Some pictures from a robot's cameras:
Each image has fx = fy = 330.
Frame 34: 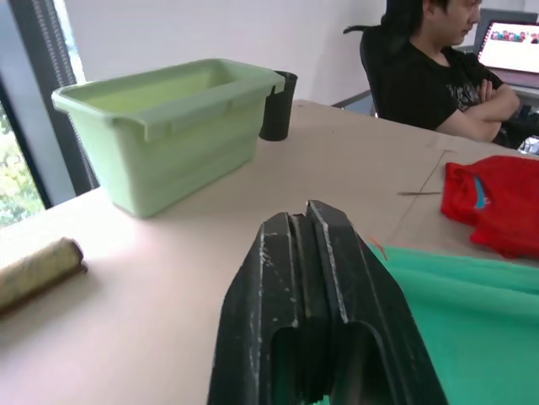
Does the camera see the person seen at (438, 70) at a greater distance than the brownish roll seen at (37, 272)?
Yes.
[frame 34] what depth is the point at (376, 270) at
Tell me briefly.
The point at (376, 270) sits about 6.5 cm away.
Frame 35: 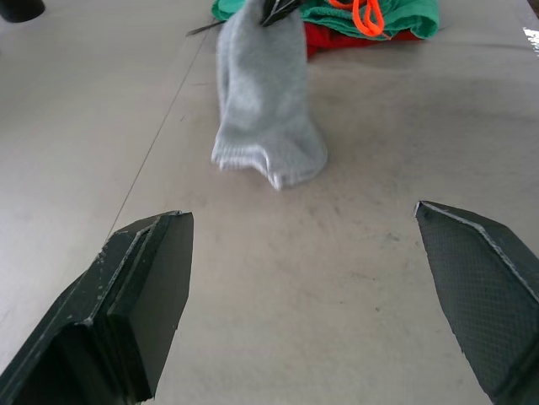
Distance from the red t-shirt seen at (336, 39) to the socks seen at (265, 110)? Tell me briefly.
Close to 15.4 cm.
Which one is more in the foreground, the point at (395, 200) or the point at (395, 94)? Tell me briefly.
The point at (395, 200).
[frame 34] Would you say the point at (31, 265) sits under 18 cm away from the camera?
No.
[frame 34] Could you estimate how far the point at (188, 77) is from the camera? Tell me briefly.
Estimated at 52.2 cm.
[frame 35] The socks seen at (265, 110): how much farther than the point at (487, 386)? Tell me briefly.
Around 20.9 cm deeper.
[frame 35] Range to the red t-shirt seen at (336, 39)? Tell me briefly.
I'd say 36.2 cm.
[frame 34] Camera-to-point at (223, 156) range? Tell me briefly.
About 49.2 cm from the camera.
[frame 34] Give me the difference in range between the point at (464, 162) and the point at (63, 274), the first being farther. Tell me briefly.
That's about 26.8 cm.
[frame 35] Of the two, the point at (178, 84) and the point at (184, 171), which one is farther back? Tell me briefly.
The point at (178, 84) sits farther back.
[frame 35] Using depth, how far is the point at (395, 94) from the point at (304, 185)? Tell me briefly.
About 14.2 cm, straight-line.
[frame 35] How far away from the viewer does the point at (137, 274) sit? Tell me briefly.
It's about 6.4 cm away.
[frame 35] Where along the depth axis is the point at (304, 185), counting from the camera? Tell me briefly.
26.5 cm.
